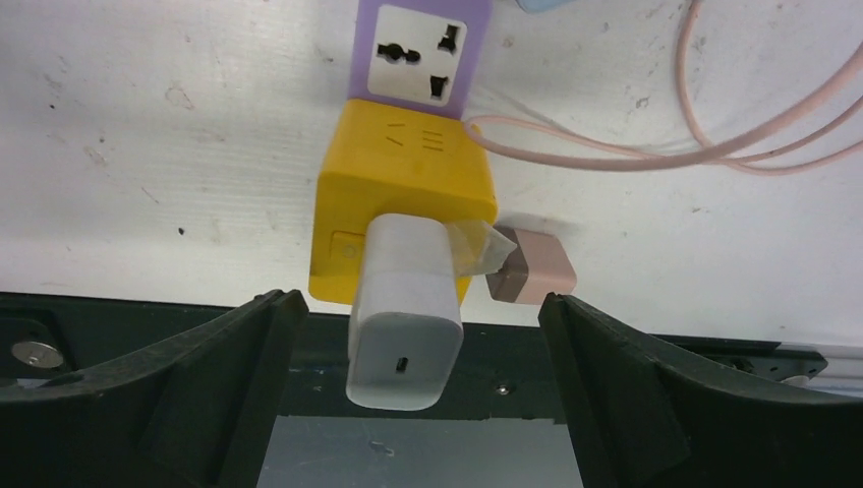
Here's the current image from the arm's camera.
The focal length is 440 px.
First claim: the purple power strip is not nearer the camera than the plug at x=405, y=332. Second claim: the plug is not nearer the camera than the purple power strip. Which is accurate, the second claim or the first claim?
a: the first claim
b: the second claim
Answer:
a: the first claim
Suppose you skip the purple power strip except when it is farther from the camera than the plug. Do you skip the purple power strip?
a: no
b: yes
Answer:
a: no
